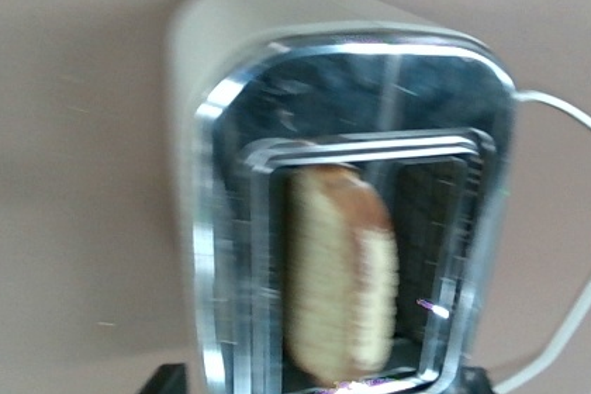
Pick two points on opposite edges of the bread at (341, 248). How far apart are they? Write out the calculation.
True size ≈ 9.8 cm
Edges: (339, 380), (343, 167)
Size in the image = sqrt((343 - 339)^2 + (380 - 167)^2) = 213 px
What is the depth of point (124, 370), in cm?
45.1
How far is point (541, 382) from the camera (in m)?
0.69
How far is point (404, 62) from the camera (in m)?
0.23
